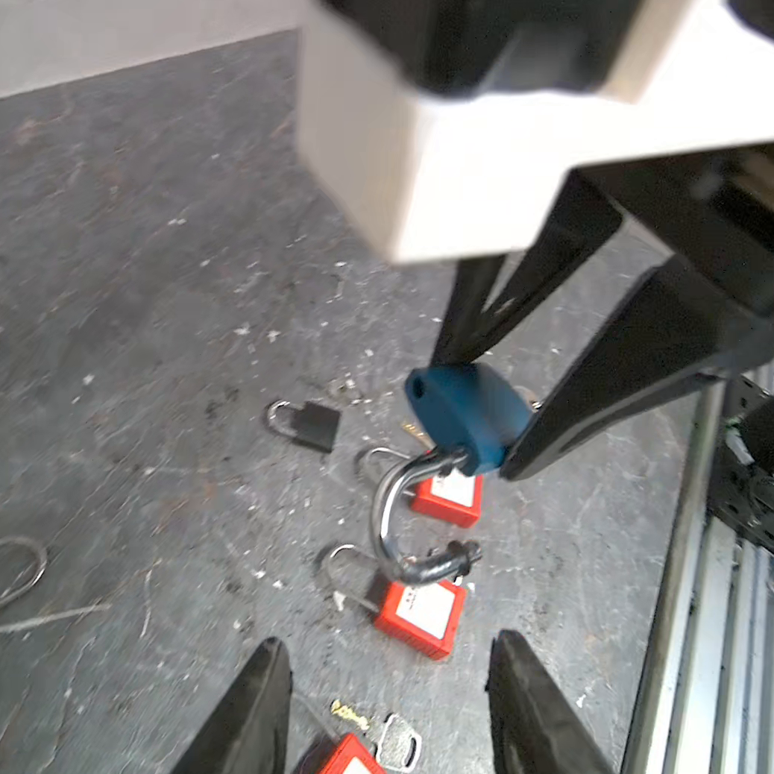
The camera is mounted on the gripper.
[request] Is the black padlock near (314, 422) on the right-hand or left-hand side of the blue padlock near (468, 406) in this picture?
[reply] Left.
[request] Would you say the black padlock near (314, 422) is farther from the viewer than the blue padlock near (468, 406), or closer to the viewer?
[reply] Farther.
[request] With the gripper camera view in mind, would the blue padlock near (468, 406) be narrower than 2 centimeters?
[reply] No.
